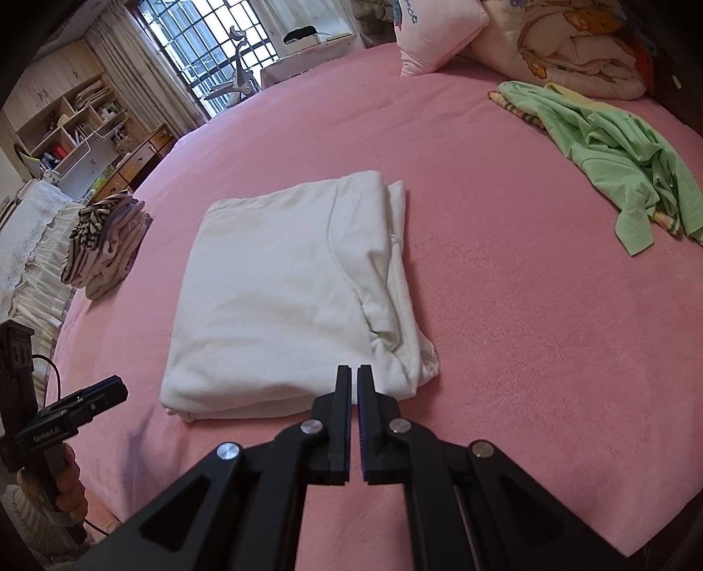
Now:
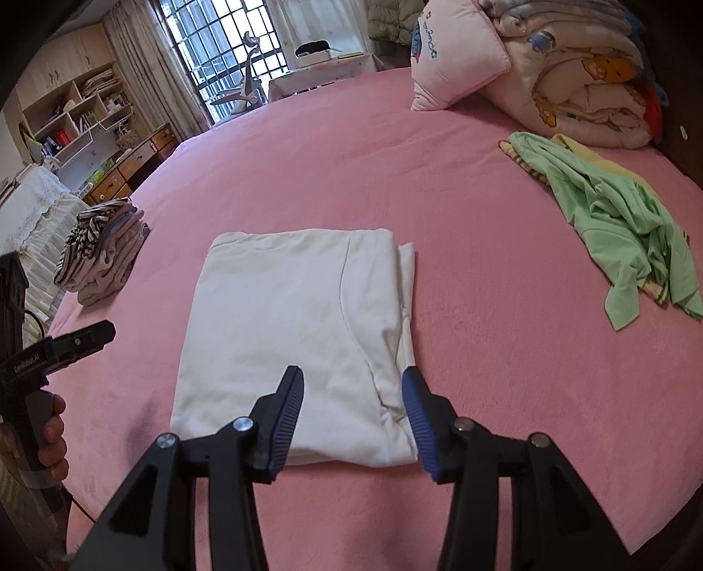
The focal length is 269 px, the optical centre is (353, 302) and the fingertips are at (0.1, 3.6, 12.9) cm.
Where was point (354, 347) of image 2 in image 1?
[340, 276]
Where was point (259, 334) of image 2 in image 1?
[247, 283]
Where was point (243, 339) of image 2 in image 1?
[232, 290]
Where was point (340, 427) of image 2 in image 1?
[326, 360]
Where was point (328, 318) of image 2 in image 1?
[315, 256]
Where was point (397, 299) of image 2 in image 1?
[385, 227]
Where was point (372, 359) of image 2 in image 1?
[359, 285]
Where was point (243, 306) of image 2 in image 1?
[233, 260]
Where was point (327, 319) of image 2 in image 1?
[314, 257]
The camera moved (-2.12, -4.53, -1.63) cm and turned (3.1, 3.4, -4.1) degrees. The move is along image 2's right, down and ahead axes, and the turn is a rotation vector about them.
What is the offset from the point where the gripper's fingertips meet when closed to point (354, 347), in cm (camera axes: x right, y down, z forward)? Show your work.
In image 1: (340, 276)
Lens distortion: small
With the camera's turn undone = (340, 276) rotated by (-3.1, -3.4, 4.1) degrees = (325, 289)
Parallax in y = 289 - 347 = -58 px
Pixels from centre = 289 - 302 = -13 px
Depth = (focal length · move down - pixels from centre · move ahead) / parallax = (269 · (-4.53) - (-13) · (-1.63)) / (-58) = (-1218.57 - 21.19) / (-58) = -1239.76 / (-58) = 21.4 cm
Right of the camera = (x - centre x) · depth / focal length = (354 - 353) · 21.4 / 269 = 0.1 cm
Down from the camera = (y - centre y) · depth / focal length = (347 - 302) · 21.4 / 269 = 3.6 cm
From the fingertips = (right, down, depth) - fingertips = (0.1, 3.6, 21.4) - (0.1, 3.6, 12.9) = (0.0, 0.0, 8.5) cm
If I closed now, would that point be between the fingertips? no
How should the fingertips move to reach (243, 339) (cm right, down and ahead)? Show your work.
In image 1: (232, 290)
Lens distortion: too large to triangulate
Depth by eye ≈ 25.4 cm
Right of the camera ≈ -11.0 cm
Down from the camera ≈ 3.7 cm
From the fingertips = (right, down, depth) - fingertips = (-11.0, 3.7, 25.4) - (0.1, 3.6, 12.9) = (-11.1, 0.1, 12.5) cm
If I closed now, would that point be between the fingertips? no
